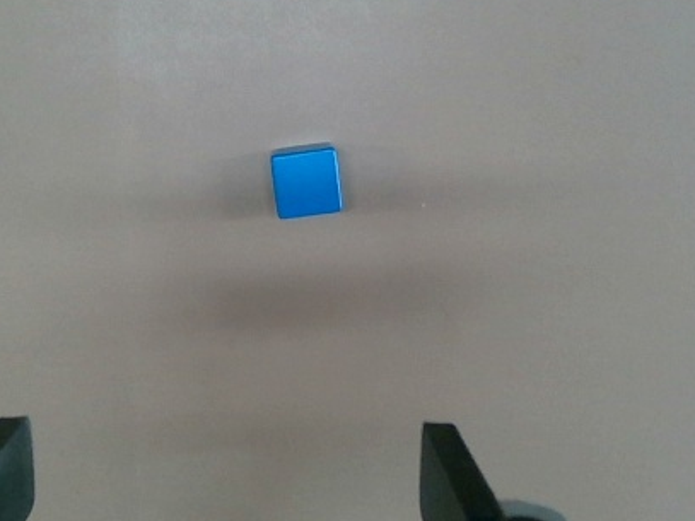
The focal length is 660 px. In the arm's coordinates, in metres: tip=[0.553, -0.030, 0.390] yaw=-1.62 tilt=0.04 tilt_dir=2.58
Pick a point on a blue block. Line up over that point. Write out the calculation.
Blue block: at (303, 171)
Spot straight below the gripper: (267, 197)
Error right in the picture ≈ 0.029 m
Error up in the picture ≈ 0.026 m
Picture right, in the arm's axes = (cos(yaw), sin(yaw)) = (cos(-1.62), sin(-1.62)) = (-0.049, -0.999)
Picture up, in the arm's axes = (-sin(yaw), cos(yaw)) = (0.999, -0.049)
Move = error right × picture right + error up × picture up = 0.029 × (-0.049, -0.999) + 0.026 × (0.999, -0.049) = (0.025, -0.030) m
New position = tip + move = (0.553, -0.030) + (0.025, -0.030) = (0.578, -0.060) m
Length of the move = √(0.025² + (-0.030)²) = 0.039 m
Lined up to begin with (within 0.02 m)? 0.039 ≥ 0.02, so no
